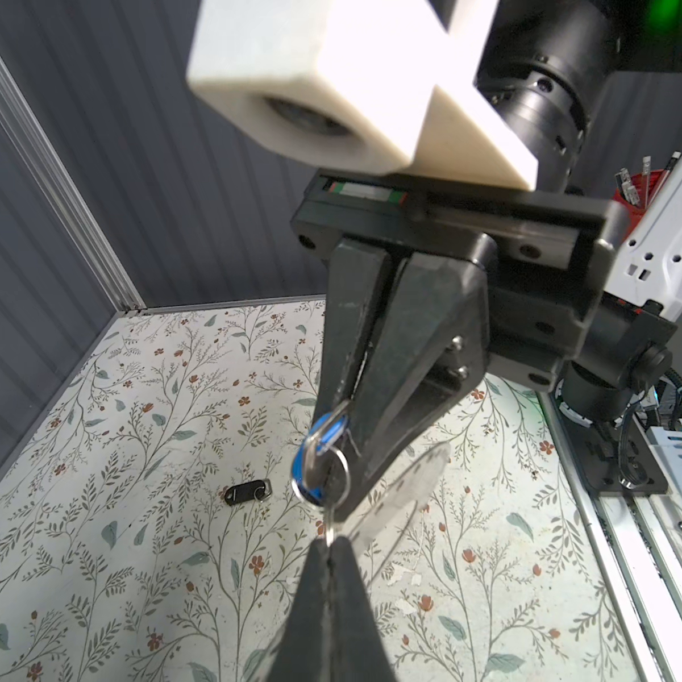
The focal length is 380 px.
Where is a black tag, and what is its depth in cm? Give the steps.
Pixel: (249, 491)
Endpoints: (224, 496), (271, 488)
Size in the image = sqrt((271 - 224)^2 + (496 - 488)^2) = 48 px
Real size ≈ 5.6 cm
Depth = focal length * real size / size in the image = 380 * 5.6 / 48 = 44.3 cm
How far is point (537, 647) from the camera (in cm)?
30.4
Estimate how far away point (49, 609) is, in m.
0.39
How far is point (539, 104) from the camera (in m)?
0.13
